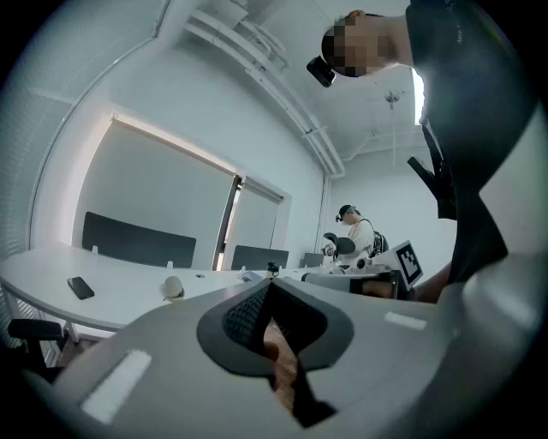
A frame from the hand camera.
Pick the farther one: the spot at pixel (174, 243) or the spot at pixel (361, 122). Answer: The spot at pixel (361, 122).
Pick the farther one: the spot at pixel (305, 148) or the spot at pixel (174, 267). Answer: The spot at pixel (305, 148).
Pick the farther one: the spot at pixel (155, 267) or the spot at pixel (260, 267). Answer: The spot at pixel (260, 267).
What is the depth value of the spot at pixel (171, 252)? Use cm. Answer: Approx. 73.9 centimetres.
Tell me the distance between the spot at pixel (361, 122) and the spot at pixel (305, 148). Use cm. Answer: Approx. 113.8 centimetres.
